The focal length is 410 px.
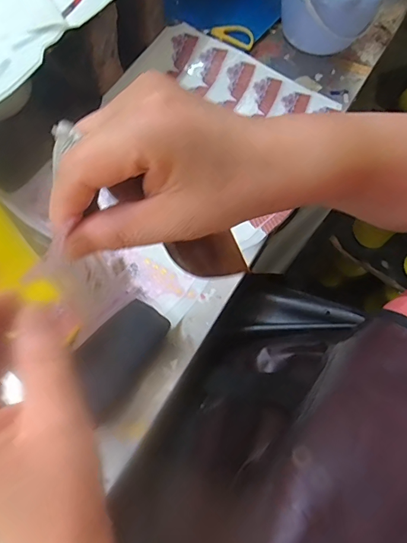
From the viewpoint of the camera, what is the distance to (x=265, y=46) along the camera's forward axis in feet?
1.90

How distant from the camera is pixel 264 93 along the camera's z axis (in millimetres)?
551

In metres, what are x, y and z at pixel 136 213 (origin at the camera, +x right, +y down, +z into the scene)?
(-0.032, -0.027, 0.191)

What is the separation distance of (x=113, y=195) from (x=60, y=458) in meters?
0.12

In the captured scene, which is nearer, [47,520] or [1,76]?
[47,520]

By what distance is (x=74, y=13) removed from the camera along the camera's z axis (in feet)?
1.32

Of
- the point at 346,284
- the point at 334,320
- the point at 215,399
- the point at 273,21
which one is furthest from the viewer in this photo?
the point at 346,284

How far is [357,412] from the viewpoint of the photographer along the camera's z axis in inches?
9.95

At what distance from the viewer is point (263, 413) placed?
0.37 m

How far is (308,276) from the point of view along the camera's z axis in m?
1.04

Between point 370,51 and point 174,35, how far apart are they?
28.4 cm

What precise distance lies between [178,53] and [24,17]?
0.23 metres

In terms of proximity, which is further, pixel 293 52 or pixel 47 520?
pixel 293 52

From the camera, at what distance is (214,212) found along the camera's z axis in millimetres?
199

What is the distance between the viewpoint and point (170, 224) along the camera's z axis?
197mm

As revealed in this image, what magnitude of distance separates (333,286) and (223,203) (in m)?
0.89

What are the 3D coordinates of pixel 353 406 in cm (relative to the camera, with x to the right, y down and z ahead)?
(9.0, 8.0, 25.7)

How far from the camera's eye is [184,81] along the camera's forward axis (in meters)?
0.55

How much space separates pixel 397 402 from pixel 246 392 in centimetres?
18.9

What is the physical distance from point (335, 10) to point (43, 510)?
0.56 m

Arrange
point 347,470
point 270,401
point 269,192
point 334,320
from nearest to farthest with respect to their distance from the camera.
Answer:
point 269,192
point 347,470
point 270,401
point 334,320

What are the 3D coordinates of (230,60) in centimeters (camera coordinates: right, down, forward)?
(3.7, -29.1, 55.7)

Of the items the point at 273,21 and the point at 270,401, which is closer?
the point at 270,401
